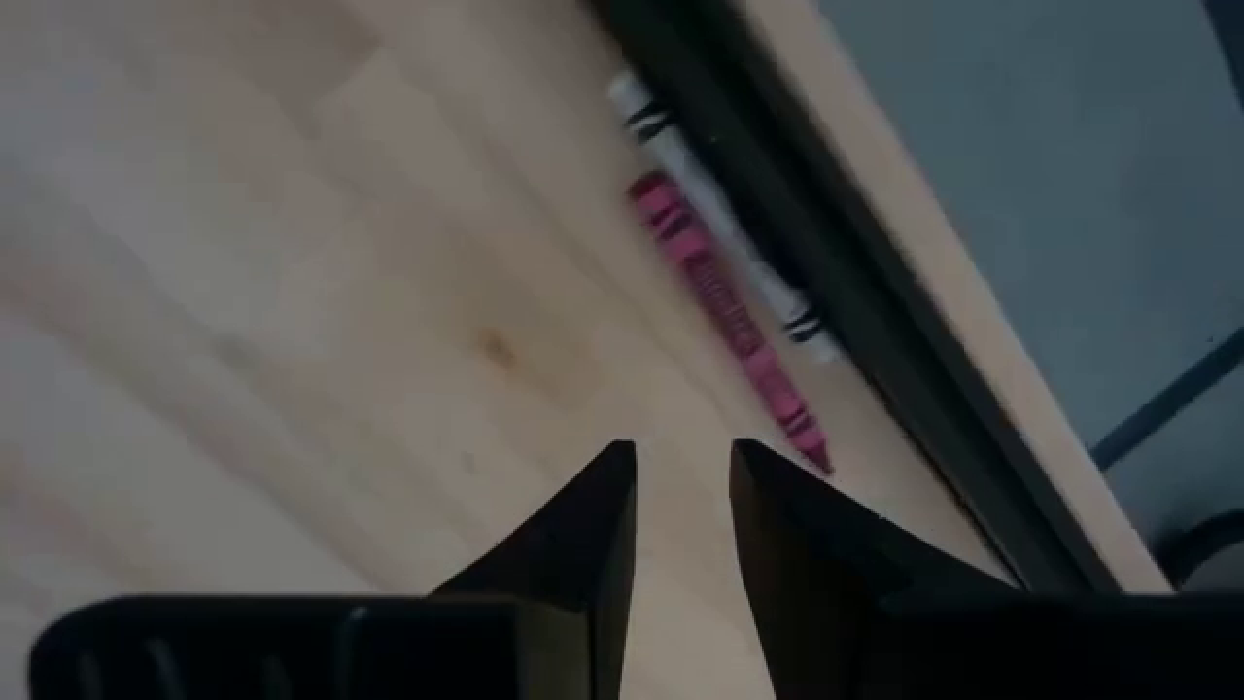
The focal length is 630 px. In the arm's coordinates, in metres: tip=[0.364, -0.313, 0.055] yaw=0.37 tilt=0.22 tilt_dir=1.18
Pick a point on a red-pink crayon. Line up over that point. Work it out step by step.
Red-pink crayon: pixel (685, 240)
Spot straight below the gripper: (641, 385)
Error right in the image: about 0.009 m
Error up in the image: about 0.036 m
Image right, in the arm's axes = (cos(yaw), sin(yaw)) = (cos(0.37), sin(0.37)) = (0.932, 0.362)
Image up, in the arm's axes = (-sin(yaw), cos(yaw)) = (-0.362, 0.932)
Move = error right * image right + error up * image up = 0.009 * (0.932, 0.362) + 0.036 * (-0.362, 0.932) = (-0.005, 0.037) m
New position = tip + move = (0.364, -0.313) + (-0.005, 0.037) = (0.359, -0.276) m
Length of the move = sqrt((-0.005)^2 + 0.037^2) = 0.037 m
Lined up before moving (within 0.02 m)? 0.037 >= 0.02, so no
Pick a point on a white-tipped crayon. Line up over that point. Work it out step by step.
White-tipped crayon: pixel (650, 123)
Spot straight below the gripper: (641, 385)
Error right in the image: about 0.000 m
Error up in the image: about 0.061 m
Image right, in the arm's axes = (cos(yaw), sin(yaw)) = (cos(0.37), sin(0.37)) = (0.932, 0.362)
Image up, in the arm's axes = (-sin(yaw), cos(yaw)) = (-0.362, 0.932)
Move = error right * image right + error up * image up = 0.000 * (0.932, 0.362) + 0.061 * (-0.362, 0.932) = (-0.022, 0.057) m
New position = tip + move = (0.364, -0.313) + (-0.022, 0.057) = (0.342, -0.256) m
Length of the move = sqrt((-0.022)^2 + 0.057^2) = 0.061 m
Lined up before moving (within 0.02 m)? 0.061 >= 0.02, so no
